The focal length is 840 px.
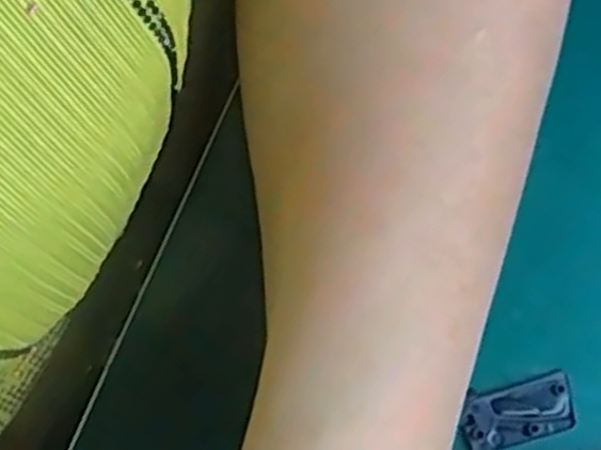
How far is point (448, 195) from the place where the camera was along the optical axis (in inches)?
7.80

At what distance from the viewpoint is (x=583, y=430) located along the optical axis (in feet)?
0.831

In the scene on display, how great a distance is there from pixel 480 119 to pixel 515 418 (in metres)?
0.099

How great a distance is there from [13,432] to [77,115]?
167 mm

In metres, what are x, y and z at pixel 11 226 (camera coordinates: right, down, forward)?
(-0.062, 0.000, 0.181)

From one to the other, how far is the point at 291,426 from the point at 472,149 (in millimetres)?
77

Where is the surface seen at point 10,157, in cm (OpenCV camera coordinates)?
(-5.9, -1.4, 17.1)

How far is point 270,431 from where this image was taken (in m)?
0.187

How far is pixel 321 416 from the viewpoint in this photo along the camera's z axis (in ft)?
0.601

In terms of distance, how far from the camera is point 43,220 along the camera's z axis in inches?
7.35

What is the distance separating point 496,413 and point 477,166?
0.292 feet

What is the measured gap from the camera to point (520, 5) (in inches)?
8.21

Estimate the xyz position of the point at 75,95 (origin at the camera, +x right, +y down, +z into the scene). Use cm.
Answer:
(-4.7, -2.7, 17.3)

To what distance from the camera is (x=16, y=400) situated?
296mm

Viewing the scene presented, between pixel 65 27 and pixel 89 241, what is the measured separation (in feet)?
0.198

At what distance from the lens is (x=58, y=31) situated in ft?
0.544

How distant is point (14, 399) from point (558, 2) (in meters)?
0.219

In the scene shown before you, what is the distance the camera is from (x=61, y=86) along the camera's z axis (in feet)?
0.561
